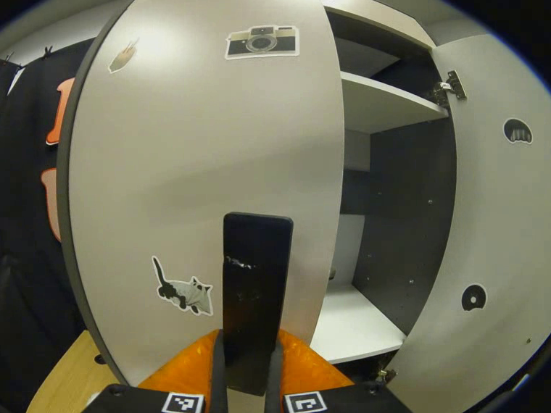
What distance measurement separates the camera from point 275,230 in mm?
95

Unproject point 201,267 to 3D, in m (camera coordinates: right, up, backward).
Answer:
(-0.043, -0.040, -0.127)

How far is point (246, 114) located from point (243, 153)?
2.6cm

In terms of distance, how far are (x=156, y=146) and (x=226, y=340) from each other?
5.04 inches

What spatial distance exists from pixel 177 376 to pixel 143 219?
0.329 ft

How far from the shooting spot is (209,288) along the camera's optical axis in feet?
0.421

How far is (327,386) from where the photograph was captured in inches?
2.65

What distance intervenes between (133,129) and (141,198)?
0.164 feet

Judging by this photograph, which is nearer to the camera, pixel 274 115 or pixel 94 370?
pixel 274 115

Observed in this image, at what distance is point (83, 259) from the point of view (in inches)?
4.59

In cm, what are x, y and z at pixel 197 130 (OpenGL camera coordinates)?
(-4.2, 5.0, -12.0)

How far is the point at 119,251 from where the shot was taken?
0.393 feet

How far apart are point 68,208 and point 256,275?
0.138 metres

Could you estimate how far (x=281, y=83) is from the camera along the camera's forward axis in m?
0.122

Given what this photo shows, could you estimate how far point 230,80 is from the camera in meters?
0.119

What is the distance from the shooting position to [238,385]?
0.100 metres

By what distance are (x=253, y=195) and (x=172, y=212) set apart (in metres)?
0.048

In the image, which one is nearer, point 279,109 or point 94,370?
point 279,109

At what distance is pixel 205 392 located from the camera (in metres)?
0.059

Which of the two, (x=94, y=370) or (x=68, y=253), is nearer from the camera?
(x=68, y=253)

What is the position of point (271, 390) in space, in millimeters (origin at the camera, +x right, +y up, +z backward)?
(2, -83, -65)
